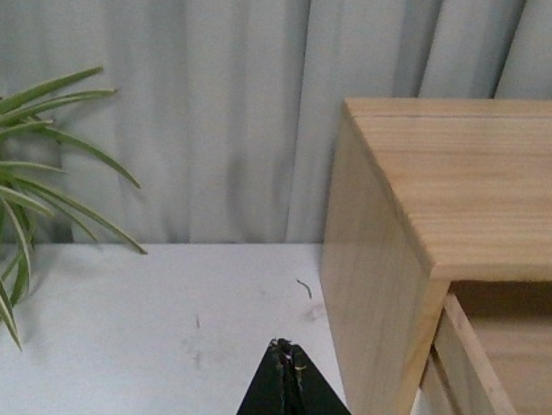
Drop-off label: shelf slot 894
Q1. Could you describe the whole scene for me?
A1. A light wooden unit with an open drawer stands on the right, next to a mostly bare white surface. Long green leaves reach in from the left, and a pale curtain hangs across the back. The dark tip of a gripper pokes in at the bottom.

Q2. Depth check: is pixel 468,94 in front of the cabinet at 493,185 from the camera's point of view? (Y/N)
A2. N

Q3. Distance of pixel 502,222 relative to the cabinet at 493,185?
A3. around 4.9 cm

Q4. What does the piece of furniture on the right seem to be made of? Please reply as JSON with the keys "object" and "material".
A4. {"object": "piece of furniture on the right", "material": "wood"}

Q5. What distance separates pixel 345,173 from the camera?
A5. around 47.5 cm

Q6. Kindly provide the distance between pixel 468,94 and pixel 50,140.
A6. around 43.2 cm

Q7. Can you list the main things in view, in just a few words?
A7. Plant leaves, curtain, white surface, wooden cabinet with open drawer, black gripper

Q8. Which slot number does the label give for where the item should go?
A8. Slot 894

